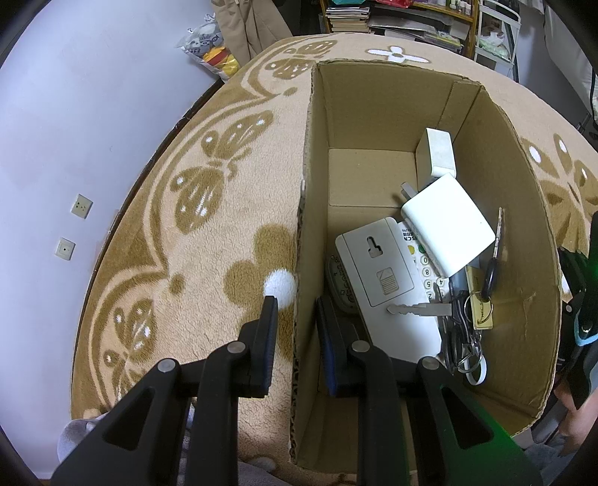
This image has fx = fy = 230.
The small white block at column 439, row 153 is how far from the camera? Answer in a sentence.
Measured from the camera, the small white block at column 439, row 153 is 15.4 cm away.
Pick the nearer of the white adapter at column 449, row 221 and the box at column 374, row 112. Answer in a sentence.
Comparing how far the white adapter at column 449, row 221 and the box at column 374, row 112 are from the camera, the nearer is the white adapter.
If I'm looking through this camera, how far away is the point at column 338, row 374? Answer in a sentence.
Relative to the camera, the point at column 338, row 374 sits at a depth of 6.8 cm.
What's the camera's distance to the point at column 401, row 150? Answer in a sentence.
Looking through the camera, the point at column 401, row 150 is about 20.9 cm away.
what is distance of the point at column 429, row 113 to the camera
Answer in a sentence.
The z-distance from the camera to the point at column 429, row 113 is 15.4 cm.
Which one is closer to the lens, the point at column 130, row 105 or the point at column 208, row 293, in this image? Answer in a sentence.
Of the point at column 130, row 105 and the point at column 208, row 293, nearest the camera position is the point at column 208, row 293.
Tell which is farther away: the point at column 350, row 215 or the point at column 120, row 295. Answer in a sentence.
For the point at column 350, row 215 versus the point at column 120, row 295, the deeper object is the point at column 120, row 295.
